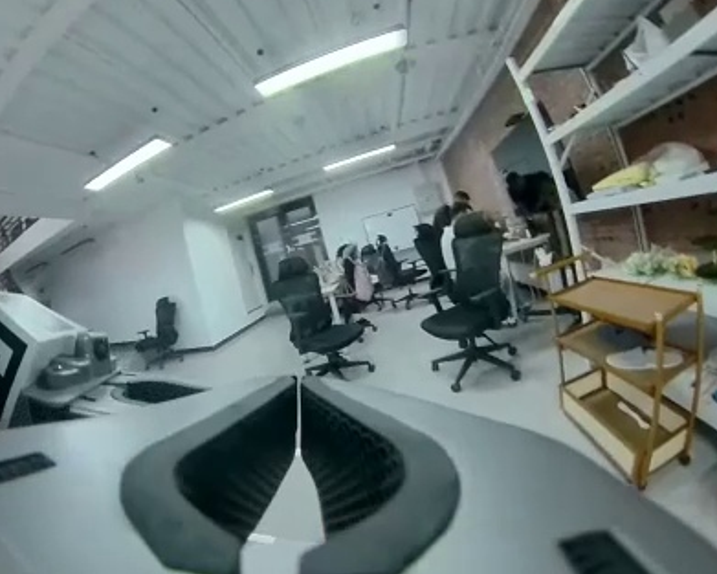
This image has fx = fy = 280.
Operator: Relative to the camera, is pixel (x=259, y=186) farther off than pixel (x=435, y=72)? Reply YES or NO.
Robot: YES
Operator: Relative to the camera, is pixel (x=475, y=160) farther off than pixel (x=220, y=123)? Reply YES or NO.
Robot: YES
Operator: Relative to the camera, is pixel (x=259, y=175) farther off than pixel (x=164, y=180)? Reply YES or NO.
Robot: YES
